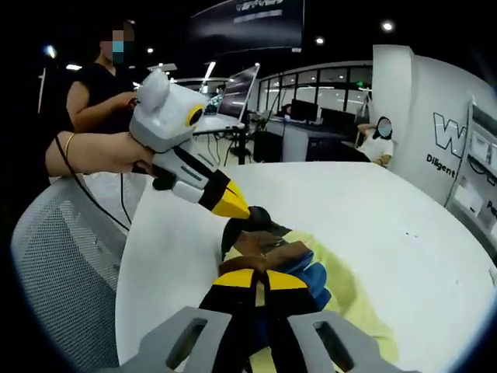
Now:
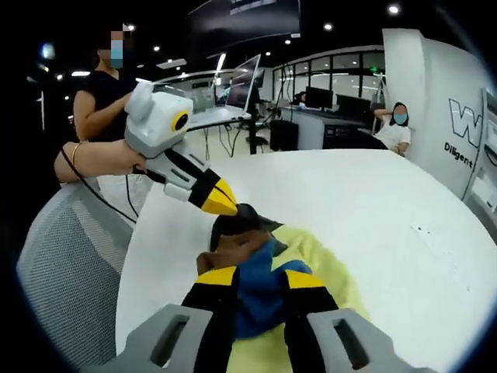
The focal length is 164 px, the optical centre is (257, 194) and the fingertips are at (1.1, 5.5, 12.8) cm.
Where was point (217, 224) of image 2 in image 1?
[228, 228]
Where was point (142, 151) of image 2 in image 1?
[151, 145]
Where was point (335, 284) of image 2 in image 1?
[342, 285]
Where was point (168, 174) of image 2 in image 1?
[179, 171]
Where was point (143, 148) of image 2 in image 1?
[153, 140]
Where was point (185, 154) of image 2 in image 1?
[194, 153]
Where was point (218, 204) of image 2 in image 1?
[231, 206]
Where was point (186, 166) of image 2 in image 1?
[196, 165]
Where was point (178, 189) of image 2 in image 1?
[190, 188]
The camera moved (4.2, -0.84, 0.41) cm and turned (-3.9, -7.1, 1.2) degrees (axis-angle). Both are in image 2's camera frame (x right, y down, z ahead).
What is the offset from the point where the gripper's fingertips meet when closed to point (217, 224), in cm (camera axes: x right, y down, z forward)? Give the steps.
In image 1: (228, 228)
Lens distortion: small
Corrected for the turn = (228, 228) rotated by (3.9, 7.1, -1.2) degrees = (249, 216)
Disparity in x = 249 - 217 = 32 px
Pixels from centre = 249 - 257 = -8 px
Depth = (focal length * move right - pixels from centre * move ahead) / disparity = (164 * 4.2 - (-8) * 0.41) / 32 = (688.8 - (-3.28)) / 32 = 692.08 / 32 = 21.6 cm
Right of the camera ≈ -5.4 cm
Down from the camera ≈ 4.1 cm
From the fingertips = (right, down, depth) - fingertips = (-5.4, 4.1, 21.6) - (1.1, 5.5, 12.8) = (-6.5, -1.4, 8.8) cm
Would the fingertips close on that exact spot? no
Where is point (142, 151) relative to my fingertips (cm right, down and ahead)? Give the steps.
In image 1: (151, 145)
Lens distortion: too large to triangulate
Estimated depth ≈ 14.8 cm
Right of the camera ≈ -13.1 cm
Down from the camera ≈ -4.8 cm
From the fingertips = (right, down, depth) - fingertips = (-13.1, -4.8, 14.8) - (1.1, 5.5, 12.8) = (-14.2, -10.3, 2.0) cm
Would the fingertips close on that exact spot? no
